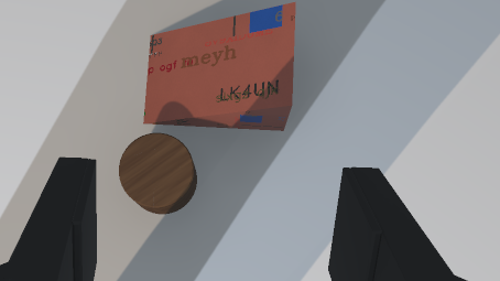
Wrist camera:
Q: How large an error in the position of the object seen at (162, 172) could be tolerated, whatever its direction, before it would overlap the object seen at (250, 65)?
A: 1.1 centimetres
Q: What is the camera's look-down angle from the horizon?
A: 78 deg
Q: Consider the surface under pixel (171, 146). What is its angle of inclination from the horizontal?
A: 0 deg
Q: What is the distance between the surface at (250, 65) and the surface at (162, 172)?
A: 6.7 centimetres
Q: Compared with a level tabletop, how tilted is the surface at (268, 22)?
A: 36 deg
